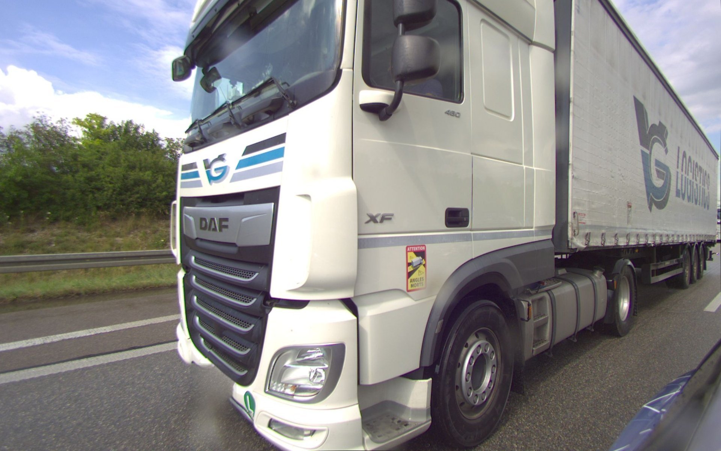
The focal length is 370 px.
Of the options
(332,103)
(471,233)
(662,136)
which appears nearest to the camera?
(332,103)

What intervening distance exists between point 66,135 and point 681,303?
19.8m

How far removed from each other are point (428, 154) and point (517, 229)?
1.21 meters

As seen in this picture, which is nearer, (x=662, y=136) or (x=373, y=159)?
(x=373, y=159)

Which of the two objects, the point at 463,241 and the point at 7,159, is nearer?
the point at 463,241

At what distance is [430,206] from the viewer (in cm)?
216

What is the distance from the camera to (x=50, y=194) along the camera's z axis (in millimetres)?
13164

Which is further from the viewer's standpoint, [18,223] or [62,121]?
[62,121]

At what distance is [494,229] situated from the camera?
2727 mm

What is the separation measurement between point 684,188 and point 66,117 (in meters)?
20.0

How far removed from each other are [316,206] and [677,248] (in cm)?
1029

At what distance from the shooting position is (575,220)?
3.70m

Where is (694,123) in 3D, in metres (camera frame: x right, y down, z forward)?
(7.66, -2.13, 8.43)

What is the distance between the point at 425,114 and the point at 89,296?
7.73 metres

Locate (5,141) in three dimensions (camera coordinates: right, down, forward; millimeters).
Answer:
(-13089, -2874, 13925)

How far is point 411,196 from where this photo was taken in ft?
6.04

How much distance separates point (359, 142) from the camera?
1762 mm

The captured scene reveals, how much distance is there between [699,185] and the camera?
29.9 ft

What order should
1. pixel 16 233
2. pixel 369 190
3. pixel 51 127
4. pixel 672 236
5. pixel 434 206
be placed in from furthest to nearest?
1. pixel 51 127
2. pixel 16 233
3. pixel 672 236
4. pixel 434 206
5. pixel 369 190

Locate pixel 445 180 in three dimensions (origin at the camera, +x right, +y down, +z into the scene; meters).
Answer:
(0.54, -0.23, 2.21)

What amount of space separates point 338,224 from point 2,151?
55.5 ft

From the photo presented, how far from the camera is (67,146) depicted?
14.1 metres

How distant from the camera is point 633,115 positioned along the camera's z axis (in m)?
5.01
